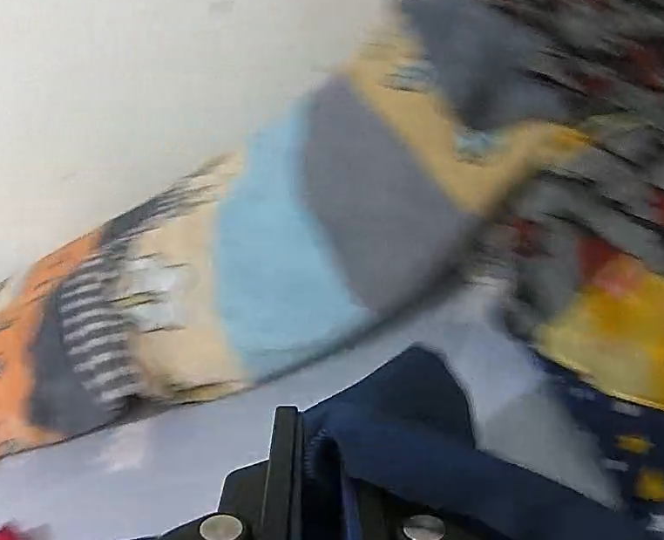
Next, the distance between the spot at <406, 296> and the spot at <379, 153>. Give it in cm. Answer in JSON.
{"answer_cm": 12.5}

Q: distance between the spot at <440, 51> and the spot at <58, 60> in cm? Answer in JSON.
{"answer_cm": 84.3}

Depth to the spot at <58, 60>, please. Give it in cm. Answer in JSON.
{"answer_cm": 90.4}

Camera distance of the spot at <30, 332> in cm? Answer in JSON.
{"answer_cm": 55.3}

